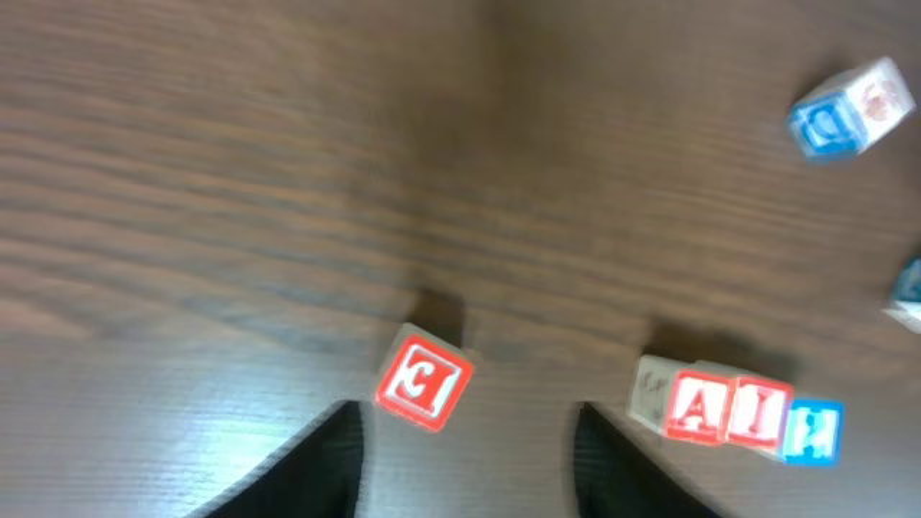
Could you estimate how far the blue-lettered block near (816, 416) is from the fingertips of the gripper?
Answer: 20.7 cm
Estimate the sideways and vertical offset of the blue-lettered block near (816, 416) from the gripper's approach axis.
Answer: right by 16.4 cm, down by 8.8 cm
